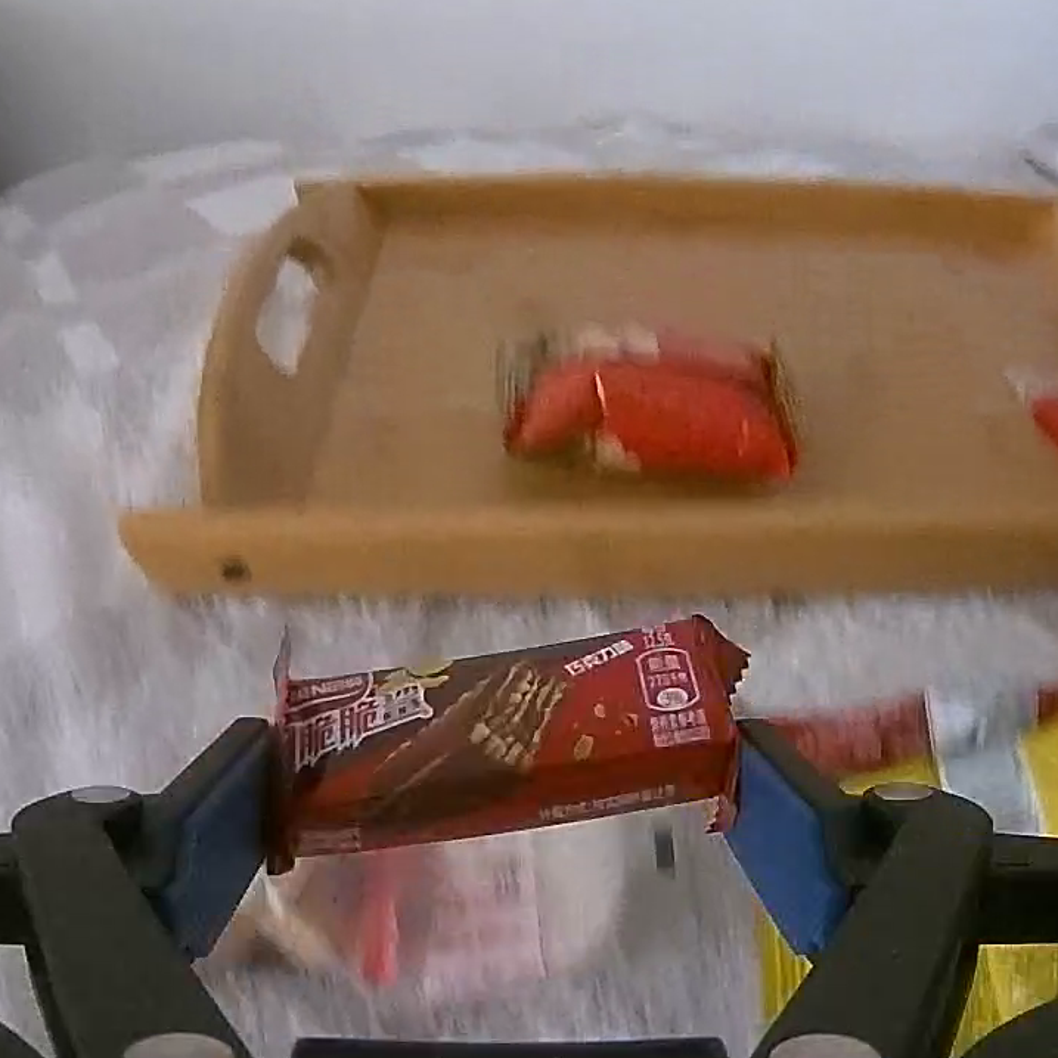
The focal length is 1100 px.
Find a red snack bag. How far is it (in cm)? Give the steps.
Location: (649, 418)
Edges: (503, 391), (786, 412)
Apparent size = sqrt((786 - 503)^2 + (412 - 391)^2) = 284 px
True size: about 8.3 cm
Distance from the camera = focal length * true size / apparent size = 1100 * 8.3 / 284 = 32.1 cm
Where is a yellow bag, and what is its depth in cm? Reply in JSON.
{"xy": [1051, 797], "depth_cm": 19.7}
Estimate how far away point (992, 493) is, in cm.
31.2
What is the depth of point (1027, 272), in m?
0.442
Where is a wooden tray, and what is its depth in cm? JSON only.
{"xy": [281, 558], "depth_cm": 28.1}
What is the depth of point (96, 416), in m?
0.379
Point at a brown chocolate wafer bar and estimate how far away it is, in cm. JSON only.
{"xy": [509, 738], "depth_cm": 14.1}
